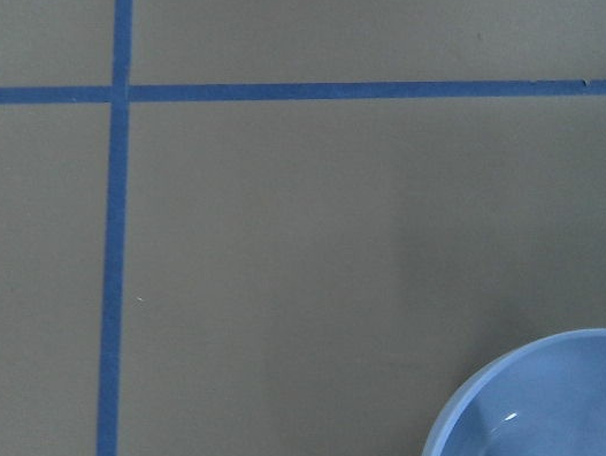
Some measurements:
Estimate the camera's range to the spot at pixel [220, 7]. I need it in centimeters. Just the number.
30.9

Find the distance between the spot at pixel [158, 177] and the camera. I need it in centimeters. Just the number.
29.1

please estimate depth for the spot at pixel [131, 53]
I need it in centimeters. Just the number.
30.3

From the camera, how far is the spot at pixel [531, 131]? I need it in centimeters. Just the number.
30.3

I'd like the distance from the camera to the spot at pixel [142, 276]. I need it in centimeters. Just the number.
28.2

How far is the spot at pixel [158, 177] located from the spot at pixel [220, 7]? I need it in centimeters. Just the number.
10.6

In this image, is the spot at pixel [411, 144] over 60 cm away from the camera?
no

